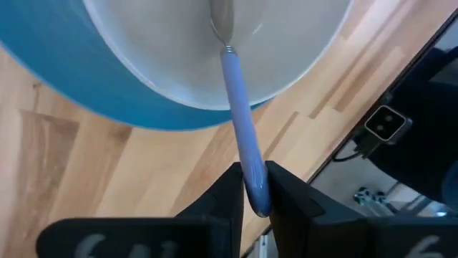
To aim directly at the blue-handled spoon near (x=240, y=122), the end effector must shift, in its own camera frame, up.
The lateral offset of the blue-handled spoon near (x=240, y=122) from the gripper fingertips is 0.006 metres to the left.
